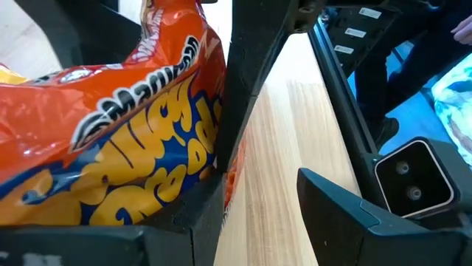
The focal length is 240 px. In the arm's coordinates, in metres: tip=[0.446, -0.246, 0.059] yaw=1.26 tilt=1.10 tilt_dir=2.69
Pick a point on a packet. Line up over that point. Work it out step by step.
Packet: pixel (110, 133)
Going straight down, the gripper lands at: (230, 223)
Offset right in the picture ≈ -0.056 m
Offset up in the picture ≈ -0.016 m, after correcting for the viewing angle (in raw pixels, the point is above the landing spot)
Picture right, in the arm's axes = (cos(yaw), sin(yaw)) = (cos(1.26), sin(1.26)) = (0.306, 0.952)
Picture up, in the arm's axes = (-sin(yaw), cos(yaw)) = (-0.952, 0.306)
Move = offset right × picture right + offset up × picture up = -0.056 × (0.306, 0.952) + (-0.016) × (-0.952, 0.306) = (-0.002, -0.058) m
Target = tip + move = (0.446, -0.246) + (-0.002, -0.058) = (0.444, -0.304) m
Distance to move = √((-0.002)² + (-0.058)²) = 0.058 m
Already lined up (within 0.02 m)? 0.058 ≥ 0.02, so no
